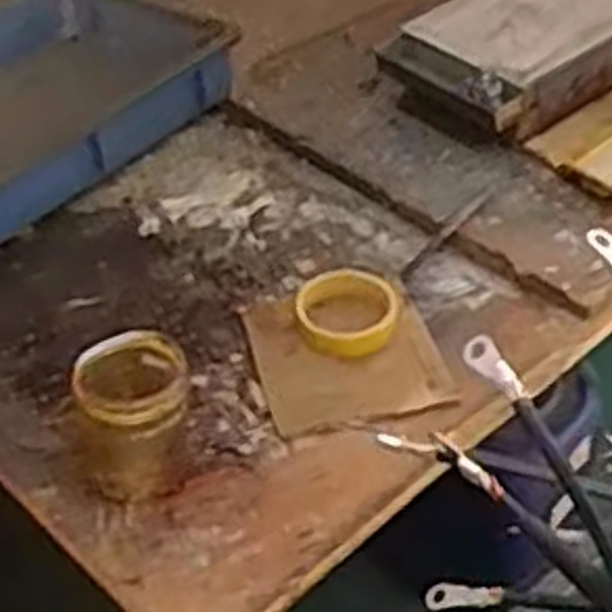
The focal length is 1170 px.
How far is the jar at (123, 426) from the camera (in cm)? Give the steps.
Edges: (130, 330), (130, 502)
Real size ~ 13.1 cm
Size in the image = 502 - 330 = 172 px
Distance = focal length * real size / size in the image = 1170 * 13.1 / 172 = 89.1 cm
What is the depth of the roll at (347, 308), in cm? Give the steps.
Edges: (293, 311), (402, 311)
Real size ~ 9.6 cm
Size in the image = 402 - 293 = 109 px
Distance = focal length * real size / size in the image = 1170 * 9.6 / 109 = 103.0 cm
